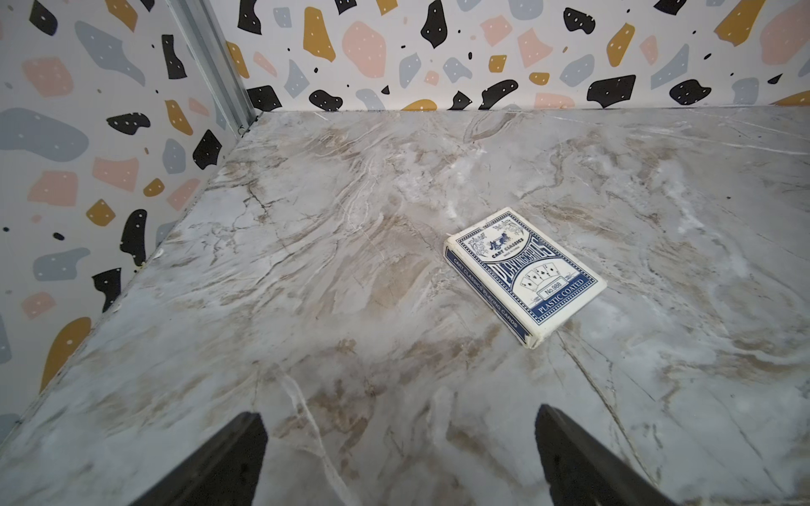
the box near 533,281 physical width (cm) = 9
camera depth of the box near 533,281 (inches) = 7
